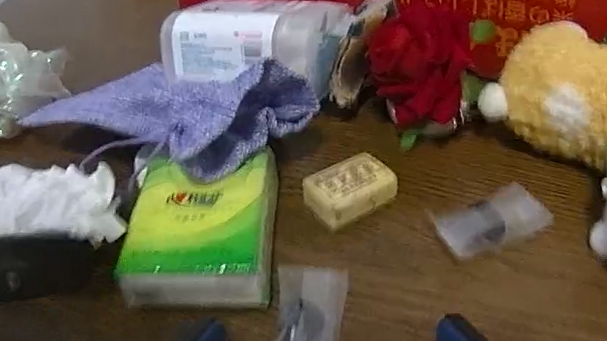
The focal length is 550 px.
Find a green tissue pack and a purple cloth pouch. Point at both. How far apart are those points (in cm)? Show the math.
Green tissue pack: pixel (201, 238), depth ≈ 18.1 cm
Purple cloth pouch: pixel (198, 108), depth ≈ 20.0 cm
Offset across the image ≈ 4.7 cm
Depth offset = 20.0 - 18.1 = 1.9 cm
Distance = sqrt(offset across the image^2 + depth offset^2) = sqrt(4.7^2 + 1.9^2) = 5.1 cm
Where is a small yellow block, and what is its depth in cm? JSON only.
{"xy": [351, 190], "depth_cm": 21.4}
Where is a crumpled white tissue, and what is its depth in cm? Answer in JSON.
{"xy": [42, 198], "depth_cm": 17.8}
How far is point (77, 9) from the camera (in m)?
0.432
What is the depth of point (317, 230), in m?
0.212
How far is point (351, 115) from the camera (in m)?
0.273
